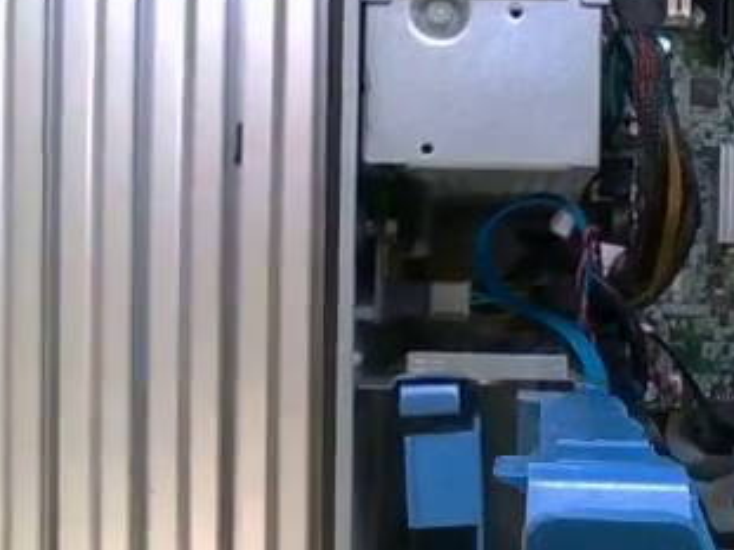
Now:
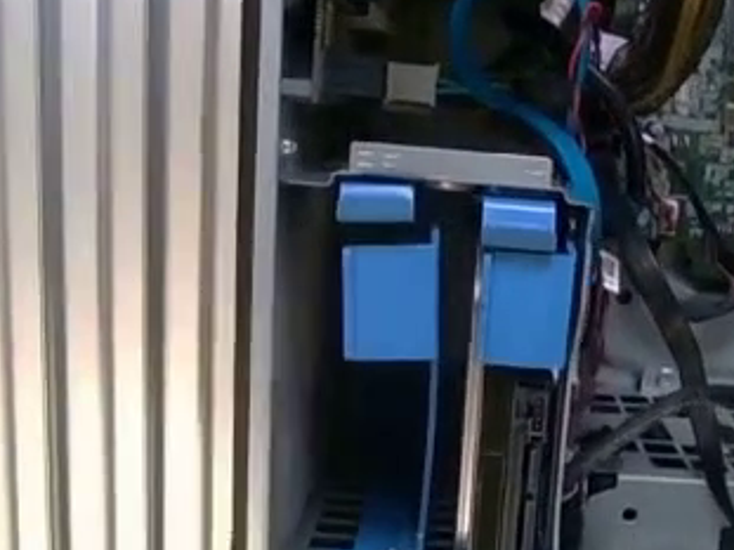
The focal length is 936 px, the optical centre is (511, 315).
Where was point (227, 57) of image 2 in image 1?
[288, 279]
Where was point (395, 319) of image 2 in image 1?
[448, 492]
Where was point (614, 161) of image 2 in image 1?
[621, 348]
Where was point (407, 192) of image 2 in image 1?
[453, 389]
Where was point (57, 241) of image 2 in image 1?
[143, 444]
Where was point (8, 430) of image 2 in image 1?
out of view
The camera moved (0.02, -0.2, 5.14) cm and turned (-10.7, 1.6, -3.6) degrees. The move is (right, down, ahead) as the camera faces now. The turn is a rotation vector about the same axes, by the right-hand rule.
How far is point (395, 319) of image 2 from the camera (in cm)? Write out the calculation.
In image 1: (448, 492)
Lens distortion: small
With the camera's turn undone = (448, 492) rotated by (10.7, -1.6, 3.6) degrees = (418, 310)
Parallax in x = 418 - 395 = 23 px
Pixels from centre = 418 - 511 = -93 px
Depth = (focal length * move right - pixels from centre * move ahead) / parallax = (936 * 0.02 - (-93) * 5.14) / 23 = (18.72 - (-478.02)) / 23 = 496.74 / 23 = 21.6 cm
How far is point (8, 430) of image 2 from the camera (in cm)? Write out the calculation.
In image 1: out of view, so can't triangulate
Estimated depth: about 37.3 cm
